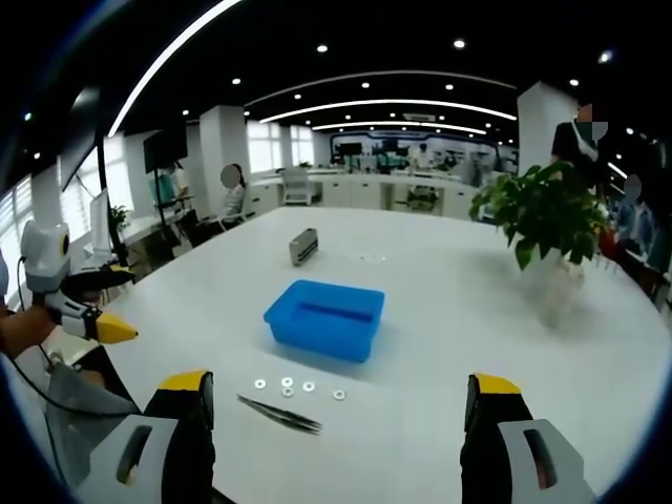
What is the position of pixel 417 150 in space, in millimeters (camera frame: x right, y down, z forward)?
(1883, -2834, 4558)

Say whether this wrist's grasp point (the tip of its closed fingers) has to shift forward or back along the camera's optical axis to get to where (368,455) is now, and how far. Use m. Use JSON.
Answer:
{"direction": "forward", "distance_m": 0.053}

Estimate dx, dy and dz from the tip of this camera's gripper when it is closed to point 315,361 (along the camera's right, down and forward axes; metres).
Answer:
(-0.038, 0.075, 0.181)

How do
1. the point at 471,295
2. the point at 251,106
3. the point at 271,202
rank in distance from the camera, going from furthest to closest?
the point at 251,106
the point at 271,202
the point at 471,295

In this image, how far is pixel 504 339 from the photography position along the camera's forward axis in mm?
300

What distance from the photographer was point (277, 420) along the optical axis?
220 millimetres

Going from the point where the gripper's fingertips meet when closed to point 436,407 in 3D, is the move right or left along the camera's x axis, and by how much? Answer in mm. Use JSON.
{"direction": "right", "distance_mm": 119}

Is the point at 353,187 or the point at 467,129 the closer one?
the point at 353,187

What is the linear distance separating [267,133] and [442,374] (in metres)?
6.258

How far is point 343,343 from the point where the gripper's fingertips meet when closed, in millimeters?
167

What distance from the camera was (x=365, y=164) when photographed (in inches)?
202.42

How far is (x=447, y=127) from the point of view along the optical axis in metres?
4.219

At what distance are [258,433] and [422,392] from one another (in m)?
0.215

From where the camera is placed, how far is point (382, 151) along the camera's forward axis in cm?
502.6

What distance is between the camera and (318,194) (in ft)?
10.085

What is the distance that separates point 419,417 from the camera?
214 mm

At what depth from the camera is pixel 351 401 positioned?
0.245m

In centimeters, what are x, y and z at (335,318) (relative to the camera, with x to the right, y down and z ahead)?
(-0.6, 8.9, 39.0)

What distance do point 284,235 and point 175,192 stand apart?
1363 mm

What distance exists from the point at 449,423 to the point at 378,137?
5965 millimetres

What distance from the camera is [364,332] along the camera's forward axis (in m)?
0.356

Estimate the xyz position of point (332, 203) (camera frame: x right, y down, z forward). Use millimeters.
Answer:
(-87, -870, 2864)

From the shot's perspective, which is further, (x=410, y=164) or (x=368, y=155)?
(x=368, y=155)

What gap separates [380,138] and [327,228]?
526.7 cm

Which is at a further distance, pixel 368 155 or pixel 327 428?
pixel 368 155

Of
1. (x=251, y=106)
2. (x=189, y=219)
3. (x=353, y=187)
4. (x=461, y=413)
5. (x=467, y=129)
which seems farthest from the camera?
(x=467, y=129)

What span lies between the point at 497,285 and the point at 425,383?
1.157 feet
